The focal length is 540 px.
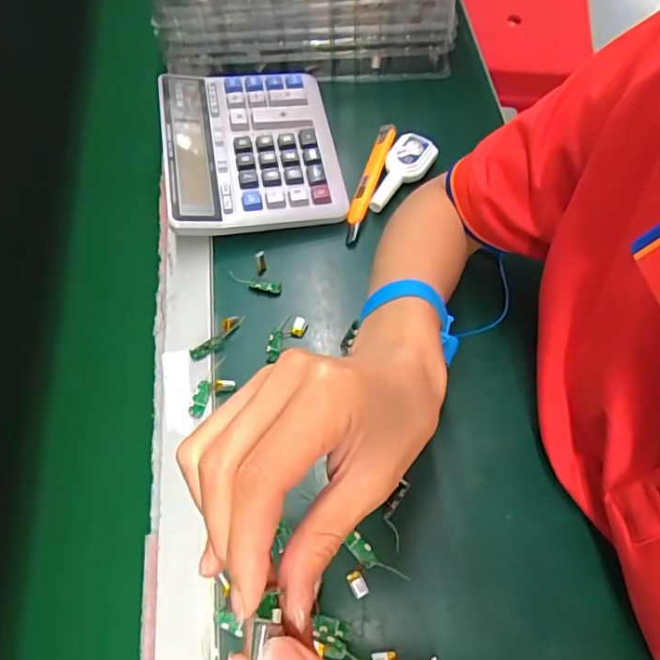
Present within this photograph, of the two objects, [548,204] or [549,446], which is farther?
[549,446]

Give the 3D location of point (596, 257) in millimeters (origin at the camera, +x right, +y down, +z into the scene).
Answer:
(149, -40, 299)

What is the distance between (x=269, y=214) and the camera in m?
0.470

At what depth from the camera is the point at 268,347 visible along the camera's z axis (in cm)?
43.7

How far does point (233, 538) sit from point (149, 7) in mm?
534

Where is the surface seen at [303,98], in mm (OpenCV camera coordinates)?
(-26, -229, 535)

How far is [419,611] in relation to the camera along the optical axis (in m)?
0.355

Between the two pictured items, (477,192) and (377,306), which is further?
(477,192)

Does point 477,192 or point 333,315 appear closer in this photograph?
point 477,192

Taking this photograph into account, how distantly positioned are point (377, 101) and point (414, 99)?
40 mm

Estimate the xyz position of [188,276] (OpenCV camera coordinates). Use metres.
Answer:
(-0.123, -0.047, 0.475)

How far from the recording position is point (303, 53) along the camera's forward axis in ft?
1.811

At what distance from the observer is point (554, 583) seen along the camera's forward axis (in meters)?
0.356

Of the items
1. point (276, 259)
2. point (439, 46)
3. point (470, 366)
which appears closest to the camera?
point (470, 366)

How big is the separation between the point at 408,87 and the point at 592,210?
35.7cm

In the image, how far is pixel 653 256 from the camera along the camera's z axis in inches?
9.23

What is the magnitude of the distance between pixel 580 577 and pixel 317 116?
0.441 metres

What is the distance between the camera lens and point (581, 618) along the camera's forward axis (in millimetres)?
346

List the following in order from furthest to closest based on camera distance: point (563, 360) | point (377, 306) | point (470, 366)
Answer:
point (470, 366), point (563, 360), point (377, 306)

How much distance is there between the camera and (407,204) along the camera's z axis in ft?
1.361

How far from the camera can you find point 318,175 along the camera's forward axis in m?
0.485

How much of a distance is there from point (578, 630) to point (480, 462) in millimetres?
119

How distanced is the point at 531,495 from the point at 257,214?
1.020ft
